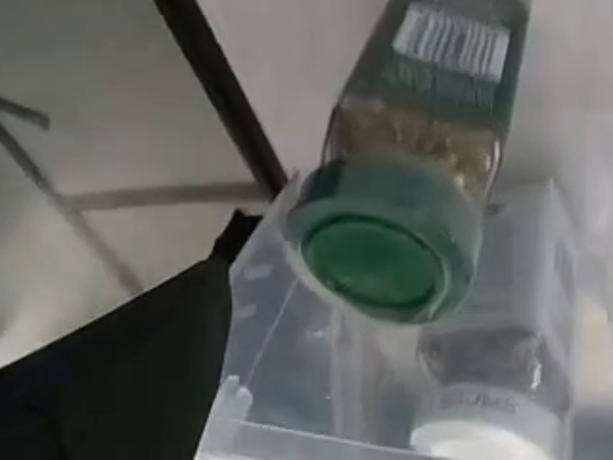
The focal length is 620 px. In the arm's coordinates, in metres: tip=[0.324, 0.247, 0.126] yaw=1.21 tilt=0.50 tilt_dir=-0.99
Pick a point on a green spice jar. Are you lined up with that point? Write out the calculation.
Green spice jar: at (385, 215)
Where the gripper would land: (514, 29)
Gap right in the picture ≈ -0.015 m
Gap up in the picture ≈ -0.010 m
Picture right, in the arm's axes = (cos(yaw), sin(yaw)) = (cos(1.21), sin(1.21)) = (0.353, 0.936)
Picture up, in the arm's axes = (-sin(yaw), cos(yaw)) = (-0.936, 0.353)
Move = gap right × picture right + gap up × picture up = -0.015 × (0.353, 0.936) + (-0.010) × (-0.936, 0.353) = (0.004, -0.018) m
Goal = tip + move = (0.324, 0.247) + (0.004, -0.018) = (0.328, 0.229) m
Length of the move = √(0.004² + (-0.018)²) = 0.018 m
Lined up (within 0.02 m)? 0.018 < 0.02, so yes
